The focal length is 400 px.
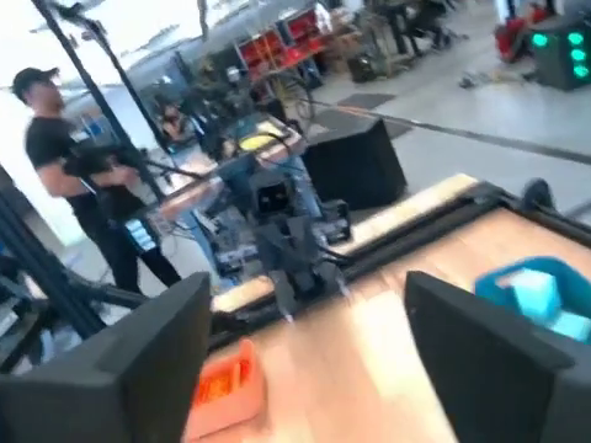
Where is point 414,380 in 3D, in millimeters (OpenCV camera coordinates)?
(143, 192, 483)

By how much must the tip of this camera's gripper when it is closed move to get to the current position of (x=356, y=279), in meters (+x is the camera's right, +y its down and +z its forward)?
(0.101, 0.085, 0.594)

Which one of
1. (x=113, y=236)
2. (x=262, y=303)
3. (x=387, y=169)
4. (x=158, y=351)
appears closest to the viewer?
(x=158, y=351)

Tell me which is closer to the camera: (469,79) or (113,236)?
(113,236)

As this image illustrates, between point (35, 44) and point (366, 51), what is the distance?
4.154m

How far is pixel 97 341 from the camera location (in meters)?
0.063

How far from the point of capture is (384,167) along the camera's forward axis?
8.438ft

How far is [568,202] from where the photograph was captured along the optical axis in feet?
6.493

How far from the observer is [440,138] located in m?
3.414

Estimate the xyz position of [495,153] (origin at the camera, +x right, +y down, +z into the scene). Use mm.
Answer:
(1372, -470, 2763)

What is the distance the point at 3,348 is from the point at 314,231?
65.7cm

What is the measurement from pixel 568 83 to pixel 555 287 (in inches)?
135.64

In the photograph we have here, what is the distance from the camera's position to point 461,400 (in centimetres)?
8.3

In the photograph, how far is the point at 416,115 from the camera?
425.5 cm

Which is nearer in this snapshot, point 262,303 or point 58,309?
point 58,309

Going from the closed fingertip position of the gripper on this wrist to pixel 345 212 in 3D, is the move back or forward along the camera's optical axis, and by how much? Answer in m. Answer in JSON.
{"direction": "forward", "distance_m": 0.428}

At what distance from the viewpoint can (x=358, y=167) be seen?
261.3 centimetres

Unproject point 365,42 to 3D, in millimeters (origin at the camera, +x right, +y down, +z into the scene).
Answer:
(985, -2550, 5631)

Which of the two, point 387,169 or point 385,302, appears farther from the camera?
point 387,169

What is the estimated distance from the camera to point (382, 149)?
257.8 centimetres

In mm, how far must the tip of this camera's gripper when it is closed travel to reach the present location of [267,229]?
390

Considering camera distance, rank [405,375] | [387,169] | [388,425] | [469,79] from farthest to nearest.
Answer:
[469,79] → [387,169] → [405,375] → [388,425]

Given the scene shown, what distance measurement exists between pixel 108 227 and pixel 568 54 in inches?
136.92

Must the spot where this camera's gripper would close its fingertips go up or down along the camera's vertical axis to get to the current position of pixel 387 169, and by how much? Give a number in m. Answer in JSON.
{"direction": "up", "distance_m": 0.359}

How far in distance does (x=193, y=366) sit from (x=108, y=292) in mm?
624

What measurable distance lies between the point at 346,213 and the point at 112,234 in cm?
174.1

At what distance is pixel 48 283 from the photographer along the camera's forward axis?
60.5 cm
